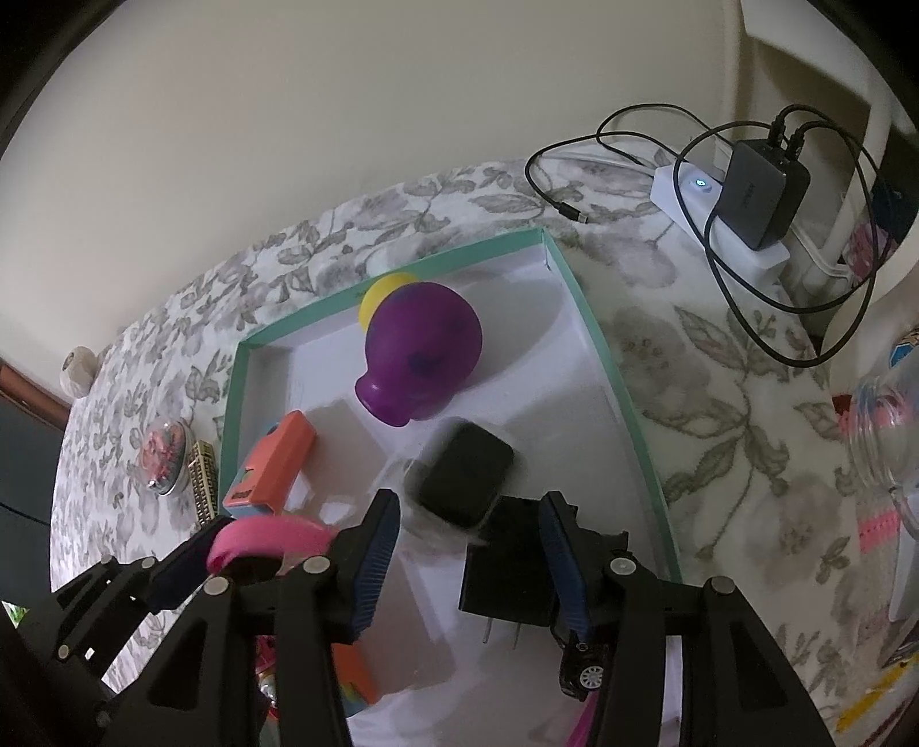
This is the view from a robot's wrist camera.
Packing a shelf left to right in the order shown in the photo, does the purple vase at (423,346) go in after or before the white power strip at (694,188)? Before.
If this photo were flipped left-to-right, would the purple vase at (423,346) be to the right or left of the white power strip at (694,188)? Right.
